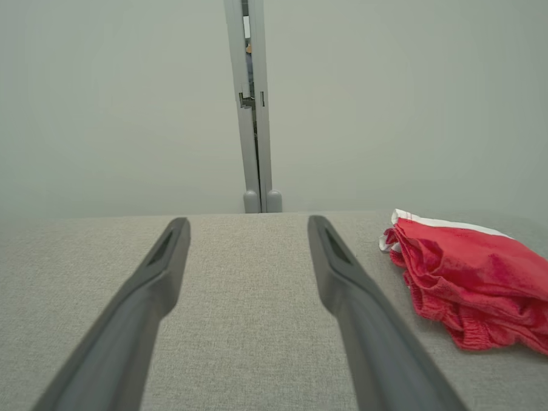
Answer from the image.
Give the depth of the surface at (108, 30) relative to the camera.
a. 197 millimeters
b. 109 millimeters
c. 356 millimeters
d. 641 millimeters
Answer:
d. 641 millimeters
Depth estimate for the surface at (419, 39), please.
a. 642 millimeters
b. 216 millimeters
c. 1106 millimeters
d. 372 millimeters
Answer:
a. 642 millimeters
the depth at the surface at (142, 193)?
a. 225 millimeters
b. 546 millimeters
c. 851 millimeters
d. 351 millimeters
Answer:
c. 851 millimeters
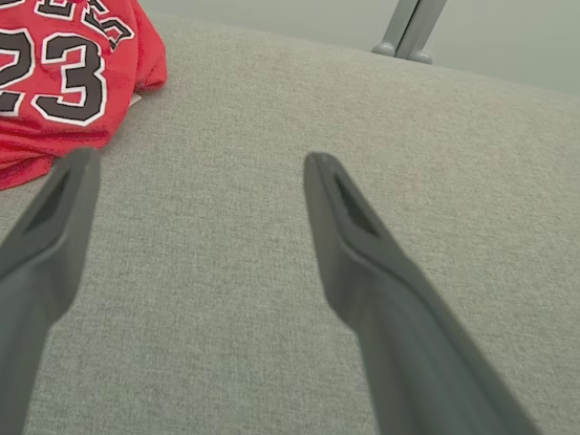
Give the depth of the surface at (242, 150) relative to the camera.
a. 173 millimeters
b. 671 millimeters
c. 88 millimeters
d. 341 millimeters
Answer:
d. 341 millimeters
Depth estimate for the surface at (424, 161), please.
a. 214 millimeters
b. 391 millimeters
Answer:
b. 391 millimeters
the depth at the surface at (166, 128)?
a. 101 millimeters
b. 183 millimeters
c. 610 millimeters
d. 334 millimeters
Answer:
d. 334 millimeters
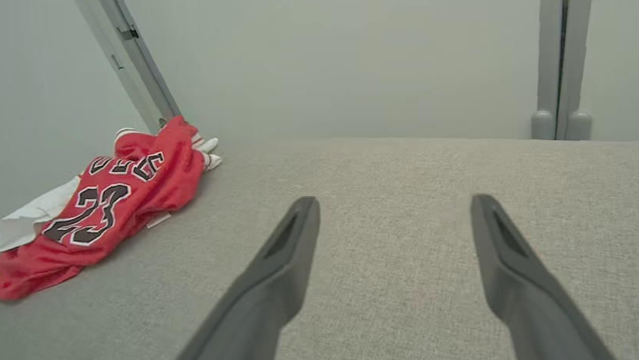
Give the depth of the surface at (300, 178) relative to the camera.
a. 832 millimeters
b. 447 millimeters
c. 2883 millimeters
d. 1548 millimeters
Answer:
b. 447 millimeters
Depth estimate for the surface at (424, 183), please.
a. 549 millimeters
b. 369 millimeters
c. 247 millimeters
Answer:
b. 369 millimeters
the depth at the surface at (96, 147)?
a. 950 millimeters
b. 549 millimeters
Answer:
a. 950 millimeters
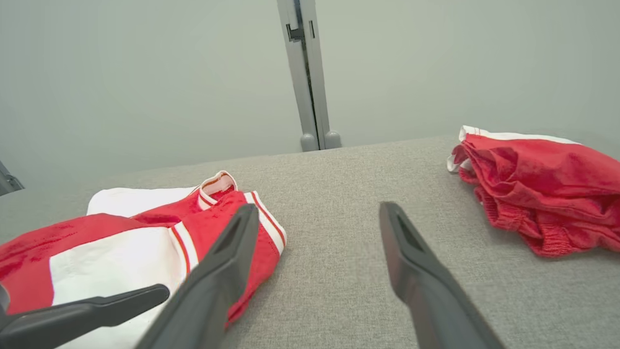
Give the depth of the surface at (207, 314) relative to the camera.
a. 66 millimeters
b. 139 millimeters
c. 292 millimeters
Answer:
a. 66 millimeters
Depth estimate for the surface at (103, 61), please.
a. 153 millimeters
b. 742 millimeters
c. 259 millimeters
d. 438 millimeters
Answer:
b. 742 millimeters
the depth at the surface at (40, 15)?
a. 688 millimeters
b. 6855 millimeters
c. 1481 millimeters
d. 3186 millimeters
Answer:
a. 688 millimeters
